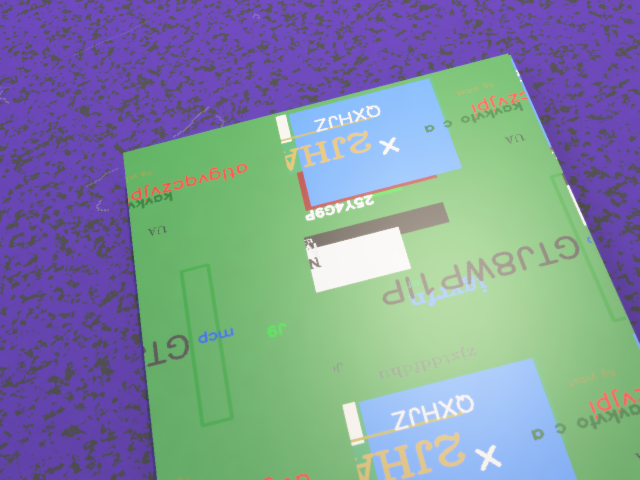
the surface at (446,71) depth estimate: 18.0 in
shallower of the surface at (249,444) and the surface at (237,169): the surface at (249,444)
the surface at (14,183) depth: 18.8 in
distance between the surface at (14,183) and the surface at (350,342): 6.8 in
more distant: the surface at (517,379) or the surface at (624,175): the surface at (624,175)
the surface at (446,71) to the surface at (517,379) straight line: 5.6 in
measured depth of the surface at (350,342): 15.1 in
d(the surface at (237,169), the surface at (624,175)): 5.6 in
